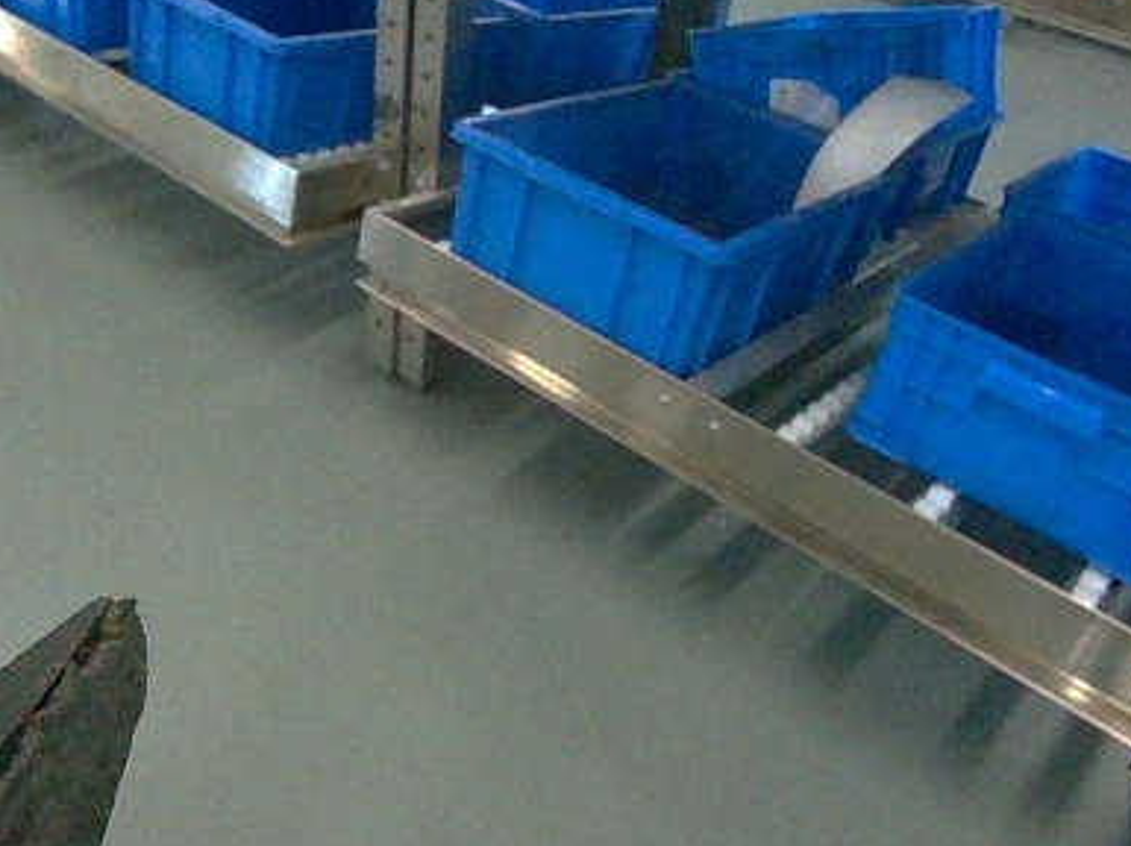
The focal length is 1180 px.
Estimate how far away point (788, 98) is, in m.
1.60
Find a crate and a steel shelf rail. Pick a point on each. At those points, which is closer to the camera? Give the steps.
Crate: pixel (547, 215), depth ~ 124.1 cm
Steel shelf rail: pixel (306, 198), depth ~ 149.5 cm
Depths: 124.1 < 149.5
Closer: crate
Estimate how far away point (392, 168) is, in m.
1.54
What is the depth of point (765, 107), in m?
1.61
